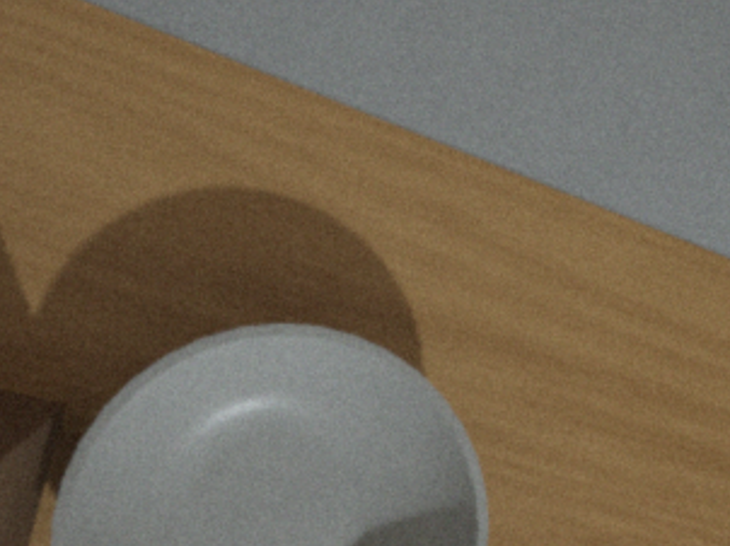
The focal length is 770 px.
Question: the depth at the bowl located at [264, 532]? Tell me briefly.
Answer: About 22.0 cm.

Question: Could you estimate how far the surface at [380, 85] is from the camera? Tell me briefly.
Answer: I'd say 23.5 cm.

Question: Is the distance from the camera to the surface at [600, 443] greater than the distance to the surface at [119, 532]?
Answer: yep

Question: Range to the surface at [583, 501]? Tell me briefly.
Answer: Maybe 24.6 cm.

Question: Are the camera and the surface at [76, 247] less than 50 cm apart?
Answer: yep

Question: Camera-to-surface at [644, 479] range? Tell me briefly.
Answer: Close to 25.1 cm.

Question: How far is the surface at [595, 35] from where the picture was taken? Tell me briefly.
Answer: That's 25.0 cm.

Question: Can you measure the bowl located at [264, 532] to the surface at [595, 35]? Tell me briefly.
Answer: Roughly 18.5 cm.

